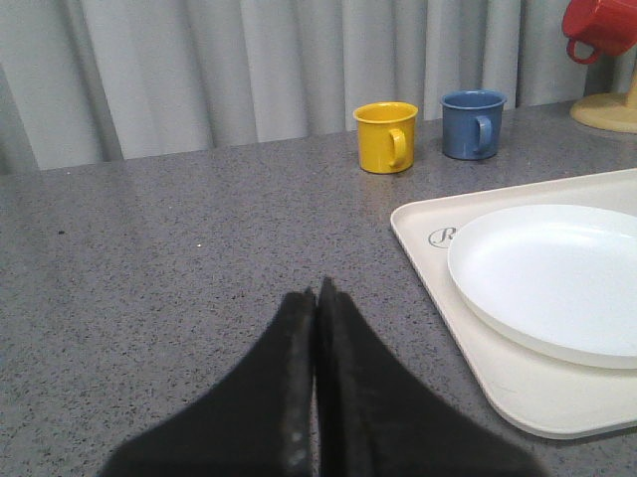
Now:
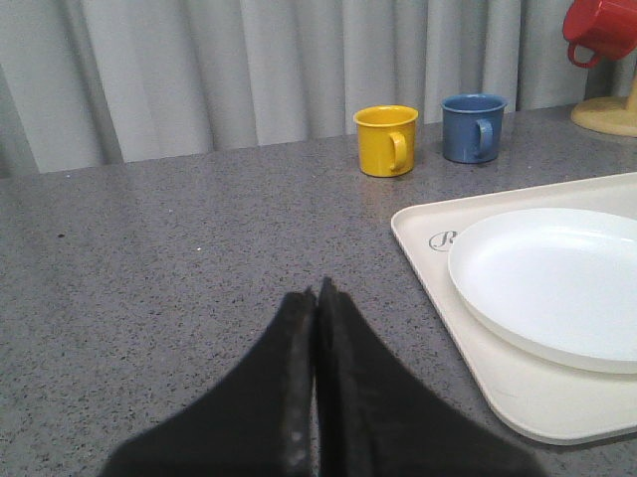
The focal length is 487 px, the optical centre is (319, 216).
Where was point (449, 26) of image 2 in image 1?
[449, 22]
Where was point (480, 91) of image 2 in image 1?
[479, 88]
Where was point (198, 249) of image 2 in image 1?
[198, 246]
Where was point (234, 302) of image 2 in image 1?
[234, 298]
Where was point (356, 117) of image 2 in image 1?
[356, 114]
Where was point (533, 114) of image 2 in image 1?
[533, 111]
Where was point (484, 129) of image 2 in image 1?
[483, 126]
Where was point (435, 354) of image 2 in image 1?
[434, 349]
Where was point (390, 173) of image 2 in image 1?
[390, 169]
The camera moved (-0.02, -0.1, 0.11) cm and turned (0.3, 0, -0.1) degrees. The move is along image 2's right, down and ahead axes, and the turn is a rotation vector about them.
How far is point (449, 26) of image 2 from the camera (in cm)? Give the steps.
Match in image 1: (449, 22)
Lens distortion: small
Corrected for the turn = (449, 22) rotated by (-0.3, 0, 0.1) degrees = (449, 25)
Shift in y = 25 − 26 = -1 px, too small to triangulate
Estimated depth ≈ 70.5 cm
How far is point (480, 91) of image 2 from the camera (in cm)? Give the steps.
Match in image 1: (479, 88)
Lens distortion: small
Corrected for the turn = (479, 88) rotated by (-0.3, 0, 0.1) degrees = (479, 91)
Shift in x = 479 − 480 = -1 px, too small to triangulate
Estimated depth ≈ 77.4 cm
